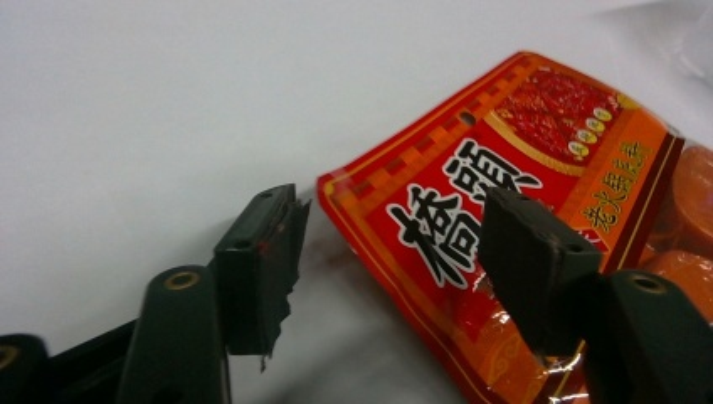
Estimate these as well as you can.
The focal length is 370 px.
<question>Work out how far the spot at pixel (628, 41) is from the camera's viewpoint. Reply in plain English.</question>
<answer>Depth: 23.8cm.</answer>
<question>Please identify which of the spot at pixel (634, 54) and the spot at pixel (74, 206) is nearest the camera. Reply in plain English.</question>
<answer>Should be the spot at pixel (74, 206).</answer>
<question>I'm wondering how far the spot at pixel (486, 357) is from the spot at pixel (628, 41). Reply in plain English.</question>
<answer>It comes to 25.0cm.</answer>
